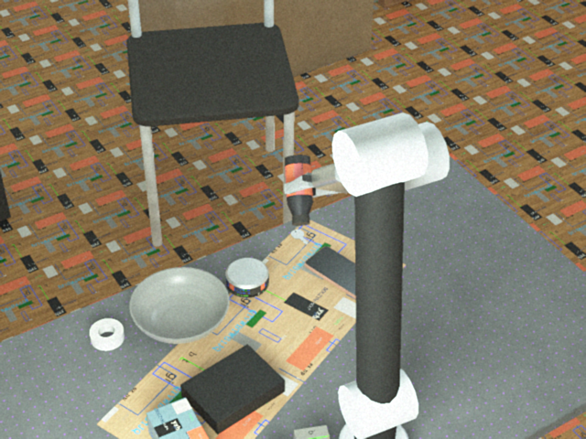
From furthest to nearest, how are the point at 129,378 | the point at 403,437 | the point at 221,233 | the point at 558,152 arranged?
the point at 558,152 > the point at 221,233 > the point at 129,378 > the point at 403,437

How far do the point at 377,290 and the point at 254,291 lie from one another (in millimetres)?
567

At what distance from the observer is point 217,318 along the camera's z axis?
2057 mm

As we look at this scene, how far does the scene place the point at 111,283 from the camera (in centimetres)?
299.4

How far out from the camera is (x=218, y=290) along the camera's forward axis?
2.091 m

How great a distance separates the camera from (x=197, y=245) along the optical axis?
3.110 m

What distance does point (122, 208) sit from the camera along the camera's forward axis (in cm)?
322.3

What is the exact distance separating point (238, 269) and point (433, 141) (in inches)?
25.25

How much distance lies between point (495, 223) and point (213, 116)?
0.872 metres

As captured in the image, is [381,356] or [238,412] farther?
[238,412]

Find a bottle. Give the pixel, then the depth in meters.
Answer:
(299, 198), 1.798 meters

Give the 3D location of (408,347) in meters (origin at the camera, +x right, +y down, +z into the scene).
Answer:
(0.217, 0.240, 2.034)

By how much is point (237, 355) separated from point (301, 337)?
0.467 ft

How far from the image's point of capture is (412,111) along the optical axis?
141.39 inches

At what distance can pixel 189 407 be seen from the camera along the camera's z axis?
6.082 ft

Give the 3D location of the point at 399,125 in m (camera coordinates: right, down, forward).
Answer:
(0.143, -0.126, 1.453)

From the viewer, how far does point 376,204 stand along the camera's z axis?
1.487 m

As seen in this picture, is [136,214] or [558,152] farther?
[558,152]
